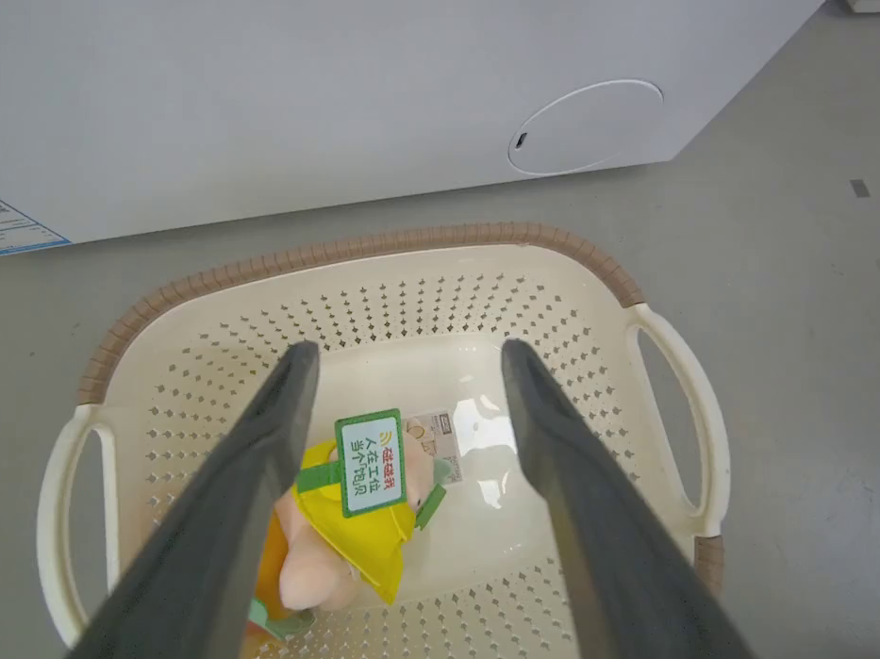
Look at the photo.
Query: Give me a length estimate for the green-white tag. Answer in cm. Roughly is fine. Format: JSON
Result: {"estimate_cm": 5}
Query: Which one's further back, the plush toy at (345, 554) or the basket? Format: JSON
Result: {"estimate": "basket"}
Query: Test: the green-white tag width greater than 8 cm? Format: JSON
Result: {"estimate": false}
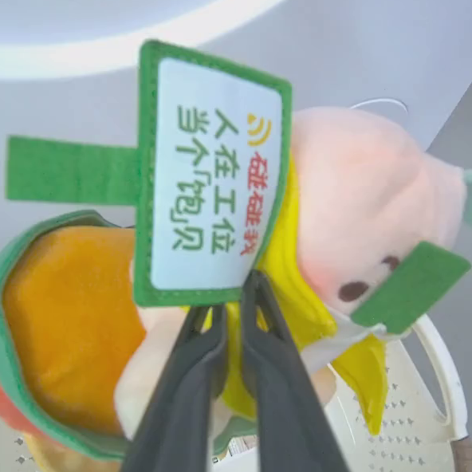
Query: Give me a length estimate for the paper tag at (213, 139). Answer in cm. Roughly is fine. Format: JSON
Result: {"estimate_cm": 5}
